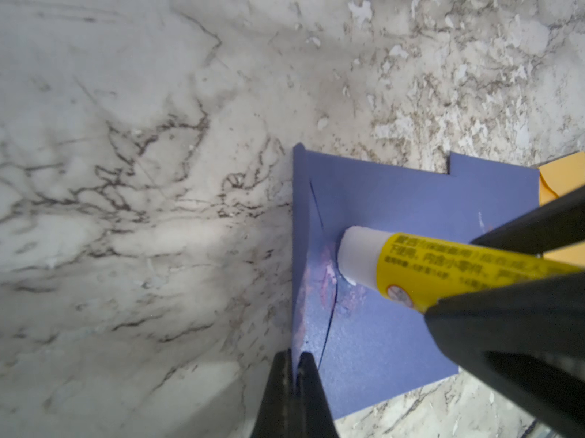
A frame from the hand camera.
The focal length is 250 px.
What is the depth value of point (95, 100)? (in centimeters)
7.4
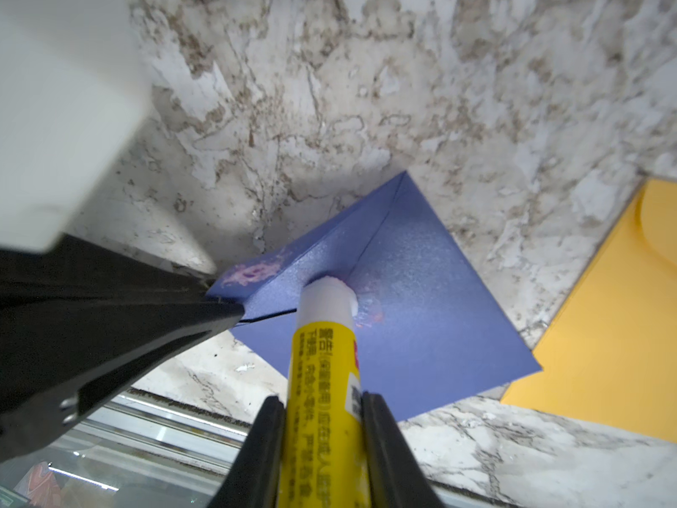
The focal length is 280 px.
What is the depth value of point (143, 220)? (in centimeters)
12.2
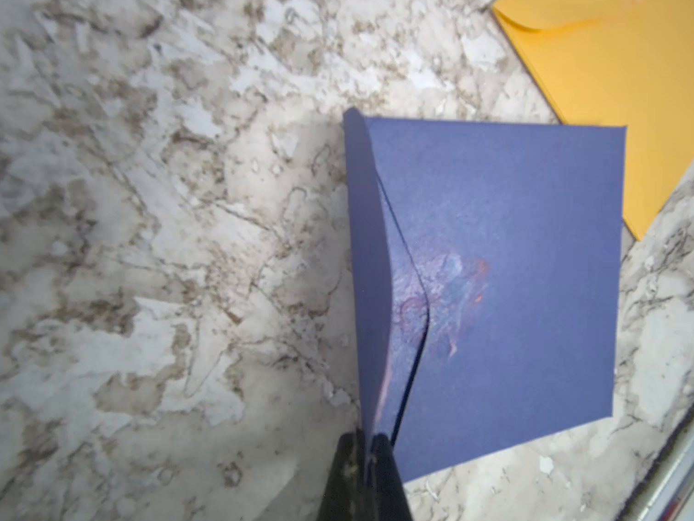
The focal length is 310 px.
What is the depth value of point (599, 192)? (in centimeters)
10.6
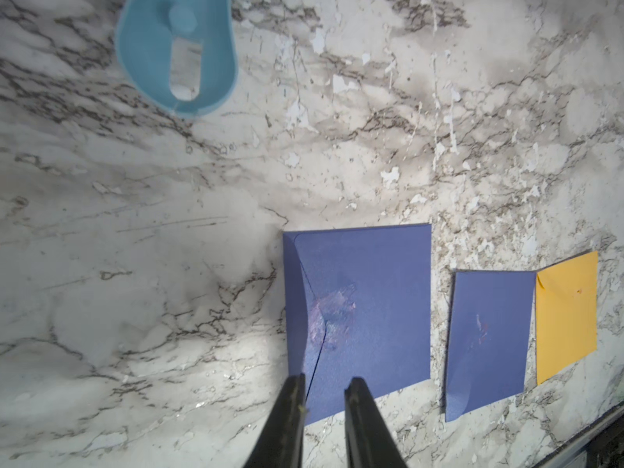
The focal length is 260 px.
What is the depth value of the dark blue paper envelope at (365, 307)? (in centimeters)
16.8
